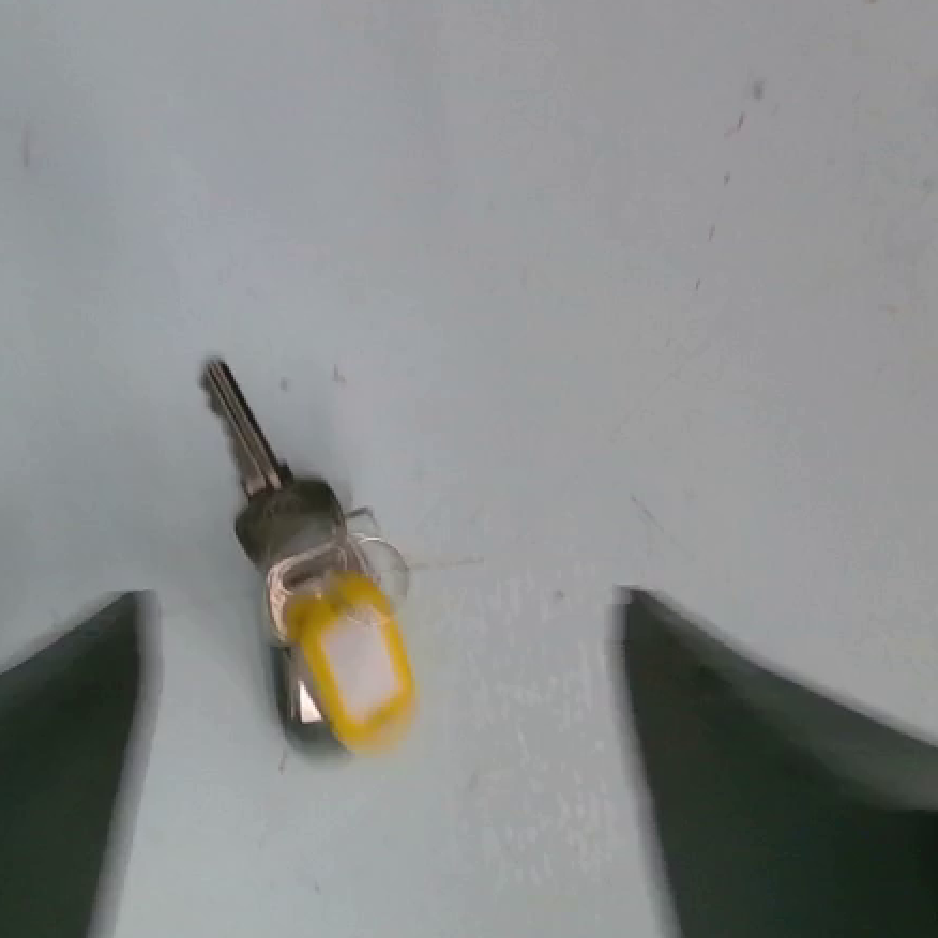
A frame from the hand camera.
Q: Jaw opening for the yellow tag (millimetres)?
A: 22
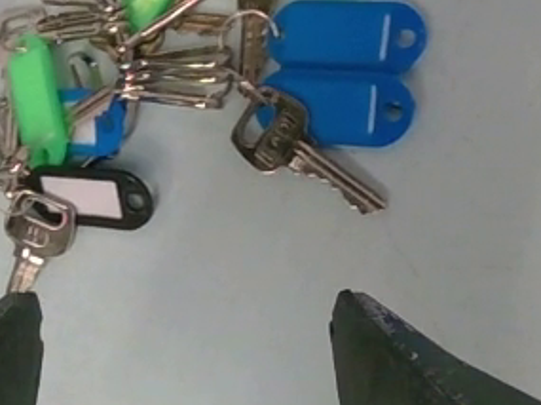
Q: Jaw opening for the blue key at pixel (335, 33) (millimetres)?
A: 20
